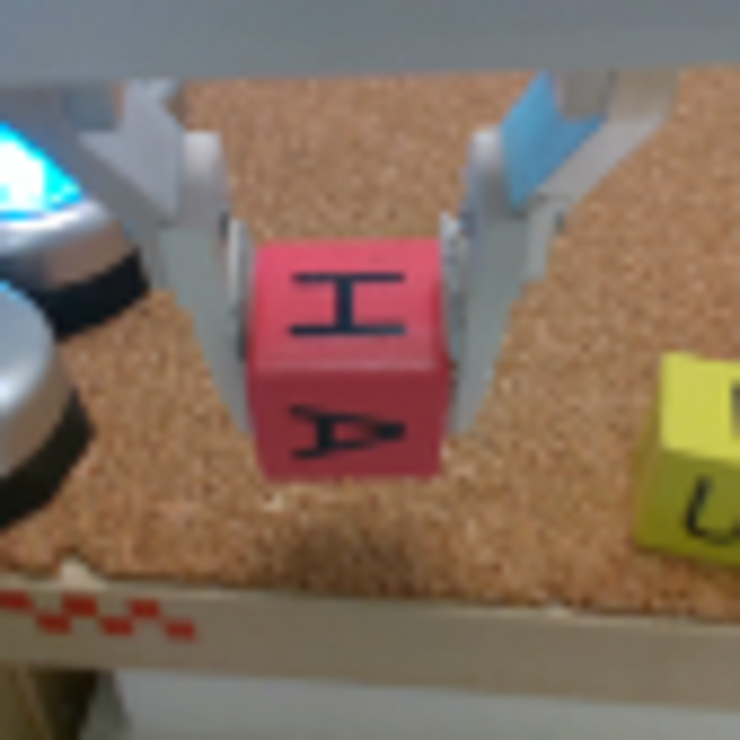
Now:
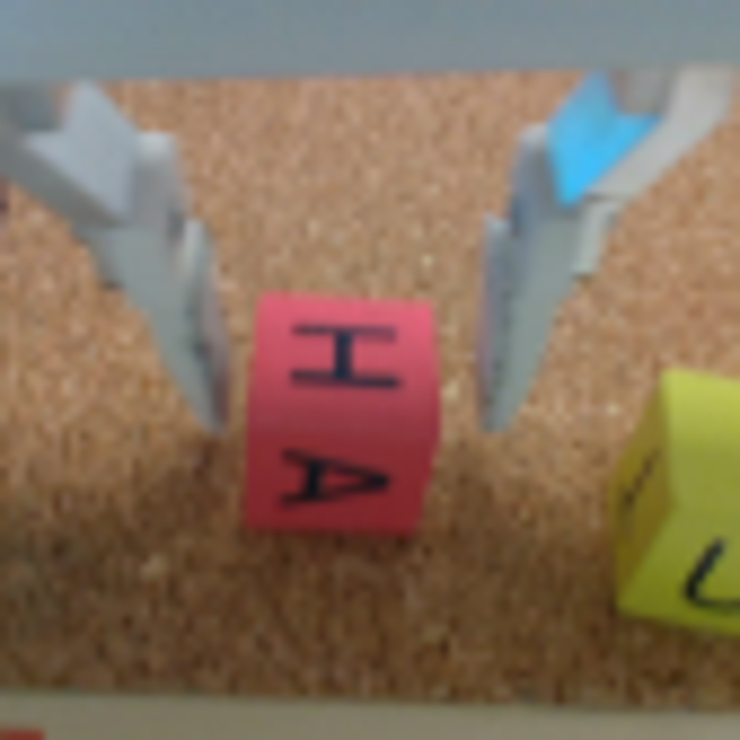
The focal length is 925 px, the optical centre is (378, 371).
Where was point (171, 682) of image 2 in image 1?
[290, 583]
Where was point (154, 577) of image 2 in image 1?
[276, 511]
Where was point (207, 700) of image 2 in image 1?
[315, 598]
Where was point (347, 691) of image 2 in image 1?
[420, 594]
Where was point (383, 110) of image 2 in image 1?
[457, 169]
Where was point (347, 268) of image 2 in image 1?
hidden
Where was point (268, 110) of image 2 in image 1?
[363, 173]
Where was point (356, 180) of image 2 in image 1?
[434, 225]
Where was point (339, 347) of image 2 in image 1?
moved
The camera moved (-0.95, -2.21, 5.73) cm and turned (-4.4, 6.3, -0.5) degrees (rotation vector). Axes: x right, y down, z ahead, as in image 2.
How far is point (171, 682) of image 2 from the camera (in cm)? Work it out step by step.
In image 1: (290, 583)
Lens distortion: small
With the camera's turn undone = (290, 583) rotated by (4.4, -6.3, 0.5) degrees = (186, 511)
Disparity in y = 511 - 682 = -171 px
Pixels from centre = 511 - 371 = 140 px
Depth = (focal length · move down - pixels from centre · move ahead) / disparity = (925 · (-2.21) - 140 · 5.73) / (-171) = (-2044.25 - 802.2) / (-171) = -2846.45 / (-171) = 16.6 cm
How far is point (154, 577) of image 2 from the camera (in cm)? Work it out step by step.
In image 1: (276, 511)
Lens distortion: small
With the camera's turn undone = (276, 511) rotated by (4.4, -6.3, 0.5) degrees = (172, 440)
Disparity in y = 440 - 577 = -137 px
Pixels from centre = 440 - 371 = 69 px
Depth = (focal length · move down - pixels from centre · move ahead) / disparity = (925 · (-2.21) - 69 · 5.73) / (-137) = (-2044.25 - 395.37) / (-137) = -2439.62 / (-137) = 17.8 cm
